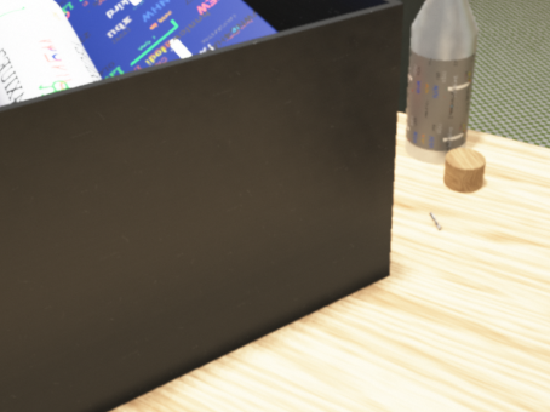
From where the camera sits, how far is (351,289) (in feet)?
1.734

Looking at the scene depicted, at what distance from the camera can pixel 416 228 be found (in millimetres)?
591

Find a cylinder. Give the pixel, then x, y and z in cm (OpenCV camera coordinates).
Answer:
(464, 170), at (16.7, -3.2, 61.3)

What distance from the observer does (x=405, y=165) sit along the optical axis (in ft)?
2.194

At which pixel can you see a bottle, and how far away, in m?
(441, 68), 0.608 m

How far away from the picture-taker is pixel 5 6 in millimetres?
425

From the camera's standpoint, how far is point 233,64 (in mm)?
375

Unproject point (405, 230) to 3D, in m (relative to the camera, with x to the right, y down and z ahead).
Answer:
(0.110, 0.021, 0.589)

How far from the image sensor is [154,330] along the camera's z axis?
444 millimetres

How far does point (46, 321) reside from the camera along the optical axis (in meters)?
0.398

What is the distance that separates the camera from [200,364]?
48.2cm
